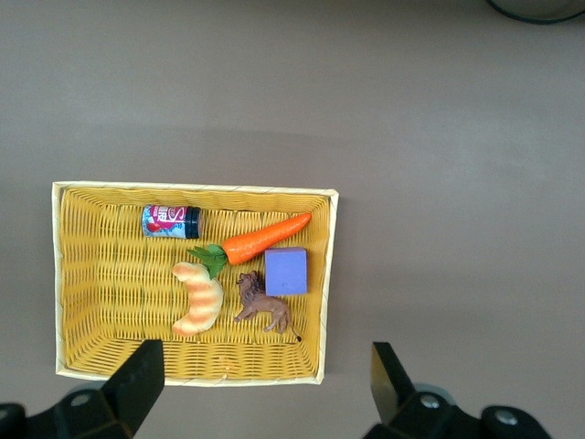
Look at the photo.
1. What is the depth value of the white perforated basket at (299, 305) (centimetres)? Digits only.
No white perforated basket in view
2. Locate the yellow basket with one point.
(61, 275)
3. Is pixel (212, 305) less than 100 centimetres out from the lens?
Yes
